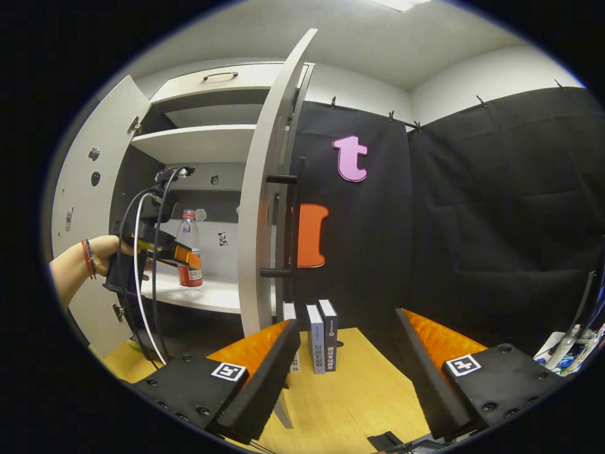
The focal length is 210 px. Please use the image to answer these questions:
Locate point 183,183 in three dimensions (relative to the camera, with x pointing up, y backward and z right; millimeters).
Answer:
(188, -664, -466)

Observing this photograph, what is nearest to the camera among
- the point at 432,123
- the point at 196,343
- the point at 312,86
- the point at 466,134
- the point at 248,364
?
the point at 248,364

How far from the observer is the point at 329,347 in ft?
1.713

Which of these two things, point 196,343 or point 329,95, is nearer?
point 196,343

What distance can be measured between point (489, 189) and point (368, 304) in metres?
0.836

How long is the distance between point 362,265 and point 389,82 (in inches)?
84.76

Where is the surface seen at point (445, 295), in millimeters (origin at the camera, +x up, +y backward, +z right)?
(-364, -704, 646)

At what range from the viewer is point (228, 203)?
686mm

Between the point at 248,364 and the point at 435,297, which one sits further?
the point at 435,297

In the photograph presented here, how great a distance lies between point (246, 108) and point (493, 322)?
1.310 meters

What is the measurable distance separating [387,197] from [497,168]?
56.8 cm

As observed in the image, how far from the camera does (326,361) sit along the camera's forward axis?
527 millimetres

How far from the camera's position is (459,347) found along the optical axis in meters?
0.061

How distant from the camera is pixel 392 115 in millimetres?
991

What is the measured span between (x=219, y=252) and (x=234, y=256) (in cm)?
6.0

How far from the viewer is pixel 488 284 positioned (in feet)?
1.700

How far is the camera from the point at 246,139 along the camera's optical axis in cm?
48.3

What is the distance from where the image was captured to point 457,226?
69.6 centimetres

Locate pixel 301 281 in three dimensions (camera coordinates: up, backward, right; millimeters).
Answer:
(-271, -857, -10)

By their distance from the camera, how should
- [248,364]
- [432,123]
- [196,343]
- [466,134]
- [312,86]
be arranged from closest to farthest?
[248,364], [196,343], [466,134], [432,123], [312,86]

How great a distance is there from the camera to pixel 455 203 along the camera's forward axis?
0.711 m

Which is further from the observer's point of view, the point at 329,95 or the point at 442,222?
the point at 329,95

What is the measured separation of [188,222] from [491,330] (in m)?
1.263
